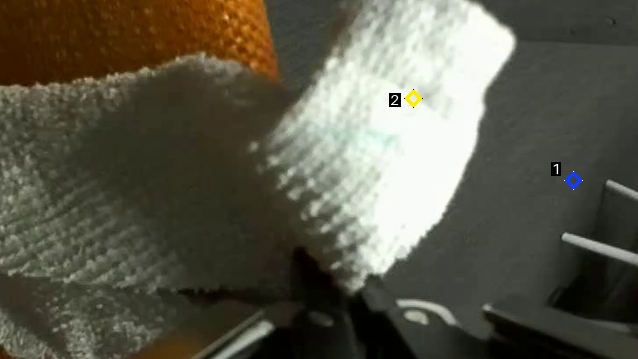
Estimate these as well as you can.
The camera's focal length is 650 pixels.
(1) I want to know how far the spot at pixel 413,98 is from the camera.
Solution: 15 cm.
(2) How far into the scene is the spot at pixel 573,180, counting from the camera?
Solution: 275 cm.
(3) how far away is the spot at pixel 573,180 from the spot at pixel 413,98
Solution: 278 cm.
